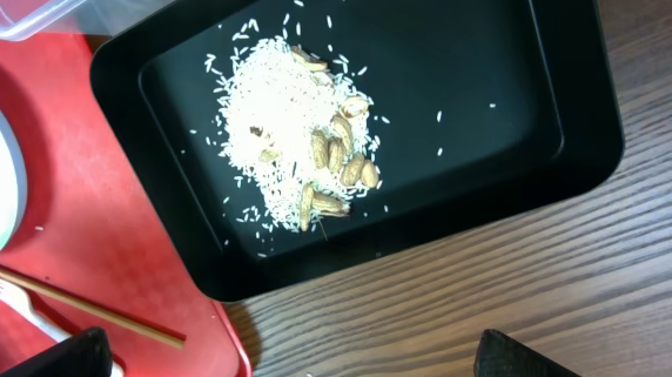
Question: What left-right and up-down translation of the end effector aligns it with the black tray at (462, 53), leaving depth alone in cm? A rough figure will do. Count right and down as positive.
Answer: 10, -6

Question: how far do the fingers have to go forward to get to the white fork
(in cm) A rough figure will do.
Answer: 21

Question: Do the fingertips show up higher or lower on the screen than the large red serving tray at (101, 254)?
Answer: lower

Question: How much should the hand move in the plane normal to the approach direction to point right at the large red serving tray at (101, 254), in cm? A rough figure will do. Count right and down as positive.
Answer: -16, 10

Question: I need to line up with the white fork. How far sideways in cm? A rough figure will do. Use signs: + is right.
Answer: -26

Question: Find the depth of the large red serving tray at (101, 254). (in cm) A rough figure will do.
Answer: 32

